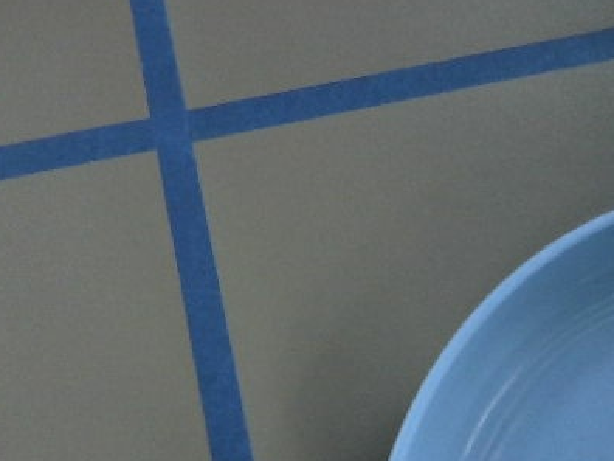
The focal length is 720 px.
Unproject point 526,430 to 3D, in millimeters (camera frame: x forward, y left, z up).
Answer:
(176, -55, -50)

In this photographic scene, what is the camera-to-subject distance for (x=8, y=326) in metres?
0.188

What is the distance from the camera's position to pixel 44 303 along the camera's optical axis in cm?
19.0

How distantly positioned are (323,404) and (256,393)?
1.7 centimetres

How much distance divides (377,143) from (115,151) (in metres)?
0.073

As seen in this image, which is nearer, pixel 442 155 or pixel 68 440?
pixel 68 440

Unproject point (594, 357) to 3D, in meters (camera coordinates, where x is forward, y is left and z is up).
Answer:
(0.181, -0.074, -0.032)

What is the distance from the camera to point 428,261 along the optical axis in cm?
19.3

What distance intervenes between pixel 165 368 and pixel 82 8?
0.357 feet

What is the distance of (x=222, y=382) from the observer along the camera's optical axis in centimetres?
18.4

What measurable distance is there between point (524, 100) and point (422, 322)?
0.072m

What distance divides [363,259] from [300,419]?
45mm

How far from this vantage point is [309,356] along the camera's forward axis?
186 millimetres

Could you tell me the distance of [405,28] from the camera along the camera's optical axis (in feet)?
0.705

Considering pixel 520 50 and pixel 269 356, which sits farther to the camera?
pixel 520 50

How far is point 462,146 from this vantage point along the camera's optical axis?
0.667ft

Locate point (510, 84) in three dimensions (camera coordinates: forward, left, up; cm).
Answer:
(20.9, -5.9, 4.2)

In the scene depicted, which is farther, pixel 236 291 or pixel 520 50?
pixel 520 50

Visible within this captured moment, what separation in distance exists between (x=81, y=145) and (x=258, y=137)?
4.9 centimetres

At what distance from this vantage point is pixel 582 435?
17.7 centimetres

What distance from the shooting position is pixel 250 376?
0.604 feet
